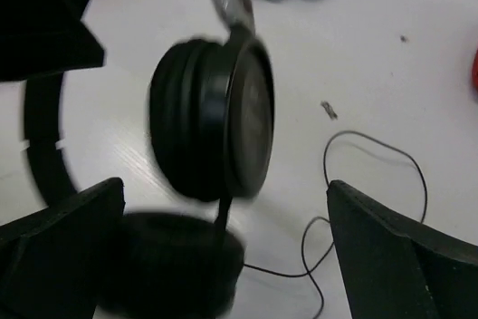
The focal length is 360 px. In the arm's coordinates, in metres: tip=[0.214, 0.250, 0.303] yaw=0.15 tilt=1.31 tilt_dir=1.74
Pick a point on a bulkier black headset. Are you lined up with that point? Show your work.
Bulkier black headset: pixel (210, 89)
Where the gripper would land if lowered straight down: (223, 187)
Error right in the picture ≈ 0.000 m
Error up in the picture ≈ 0.017 m
Picture right, in the arm's axes = (cos(yaw), sin(yaw)) = (cos(0.15), sin(0.15)) = (0.989, 0.149)
Picture up, in the arm's axes = (-sin(yaw), cos(yaw)) = (-0.149, 0.989)
Move = error right × picture right + error up × picture up = 0.000 × (0.989, 0.149) + 0.017 × (-0.149, 0.989) = (-0.003, 0.017) m
Goal = tip + move = (0.214, 0.250) + (-0.003, 0.017) = (0.211, 0.267) m
Length of the move = √((-0.003)² + 0.017²) = 0.017 m
Lined up (within 0.02 m)? 0.017 < 0.02, so yes
